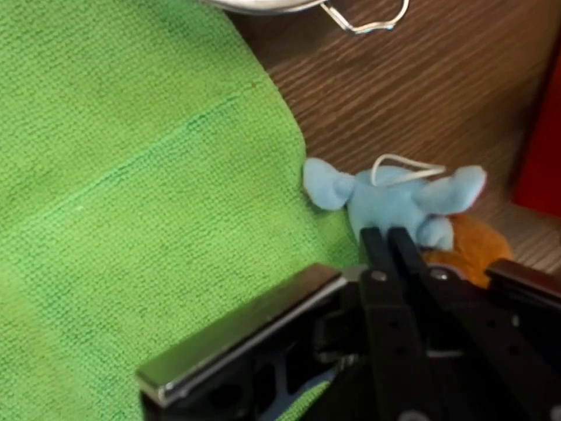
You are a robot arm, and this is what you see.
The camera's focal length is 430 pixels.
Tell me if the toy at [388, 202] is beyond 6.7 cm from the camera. yes
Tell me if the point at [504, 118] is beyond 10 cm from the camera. yes
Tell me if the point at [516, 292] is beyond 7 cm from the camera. yes
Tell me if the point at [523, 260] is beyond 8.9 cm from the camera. yes
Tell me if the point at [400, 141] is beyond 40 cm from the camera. no
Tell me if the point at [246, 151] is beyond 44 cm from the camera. no
